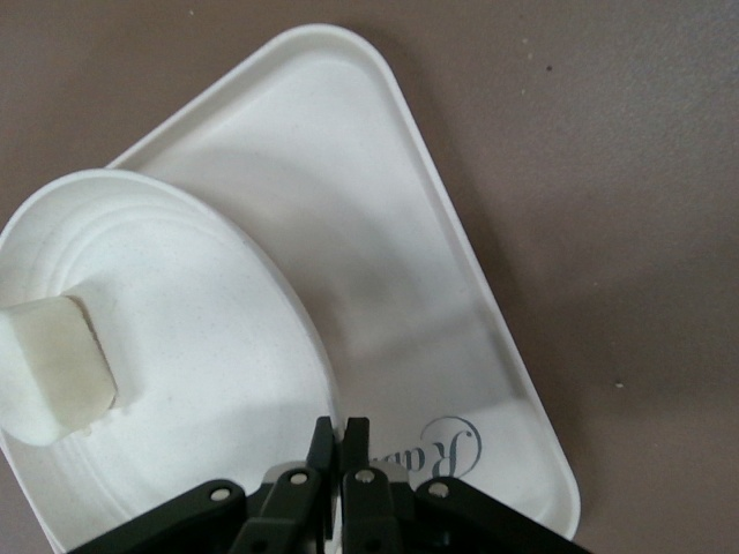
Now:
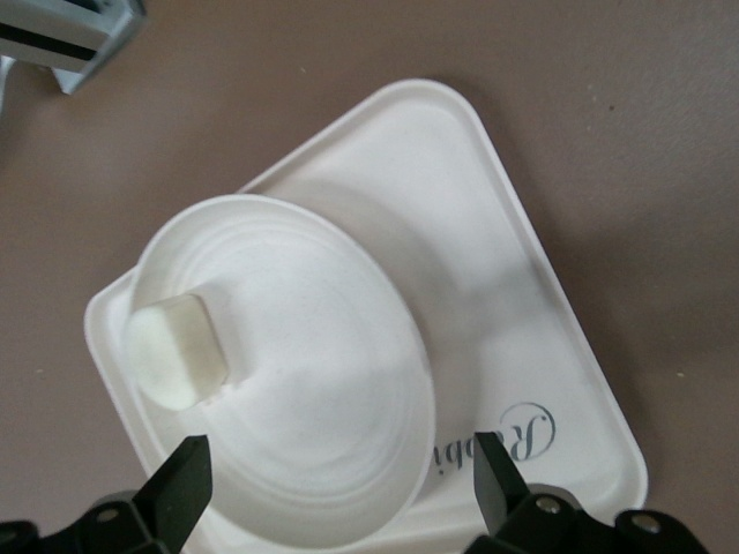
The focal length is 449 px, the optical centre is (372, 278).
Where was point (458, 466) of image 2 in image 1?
hidden
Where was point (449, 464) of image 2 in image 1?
hidden
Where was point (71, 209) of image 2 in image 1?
out of view
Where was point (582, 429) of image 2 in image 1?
[511, 447]
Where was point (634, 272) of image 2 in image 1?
[572, 267]
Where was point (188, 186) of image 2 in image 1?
[60, 154]
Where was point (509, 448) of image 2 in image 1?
[430, 465]
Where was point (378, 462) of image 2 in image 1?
hidden
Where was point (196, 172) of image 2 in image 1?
[68, 138]
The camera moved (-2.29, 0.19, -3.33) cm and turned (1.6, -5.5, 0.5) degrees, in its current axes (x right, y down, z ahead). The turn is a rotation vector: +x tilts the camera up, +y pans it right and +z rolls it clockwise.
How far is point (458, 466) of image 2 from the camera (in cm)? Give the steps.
In image 1: hidden, so can't triangulate
Estimated depth ≈ 22.4 cm
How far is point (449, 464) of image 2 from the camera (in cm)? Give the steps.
In image 1: hidden, so can't triangulate
Estimated depth ≈ 22.6 cm
